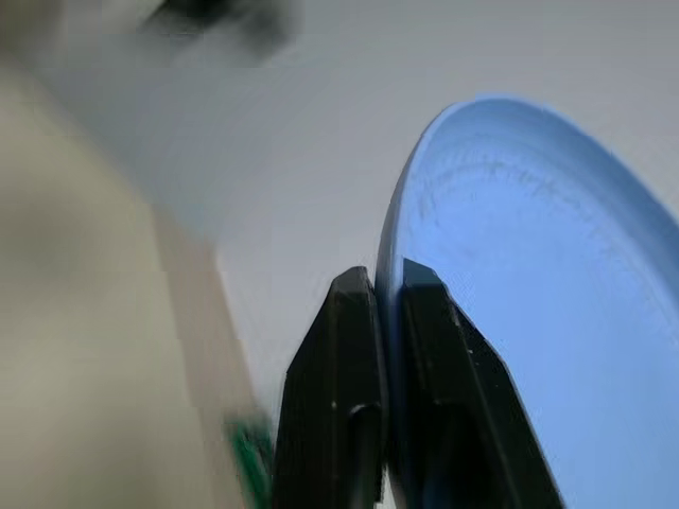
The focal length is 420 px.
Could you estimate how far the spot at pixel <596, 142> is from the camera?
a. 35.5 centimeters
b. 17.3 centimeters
b
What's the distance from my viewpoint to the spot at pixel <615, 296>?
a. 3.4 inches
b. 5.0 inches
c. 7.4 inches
c
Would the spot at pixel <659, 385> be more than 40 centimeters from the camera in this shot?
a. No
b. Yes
a
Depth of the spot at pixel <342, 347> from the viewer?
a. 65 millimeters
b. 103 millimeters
a
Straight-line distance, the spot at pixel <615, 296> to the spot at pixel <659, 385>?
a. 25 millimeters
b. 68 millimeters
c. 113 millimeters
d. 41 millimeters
d
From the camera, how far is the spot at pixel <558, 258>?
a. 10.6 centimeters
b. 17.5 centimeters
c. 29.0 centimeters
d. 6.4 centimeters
b
